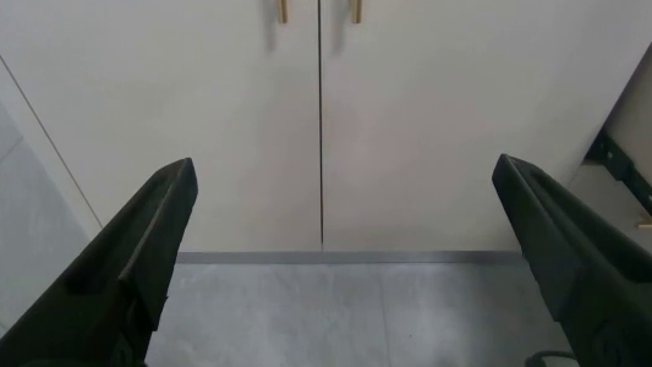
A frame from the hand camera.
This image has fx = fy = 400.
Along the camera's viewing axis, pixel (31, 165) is 60.6 cm out.
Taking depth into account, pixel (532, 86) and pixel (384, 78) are 20.7 cm apart.
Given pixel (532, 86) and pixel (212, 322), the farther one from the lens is pixel (212, 322).
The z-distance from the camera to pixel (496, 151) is 63.1 cm.
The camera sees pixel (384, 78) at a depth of 54.2 cm.
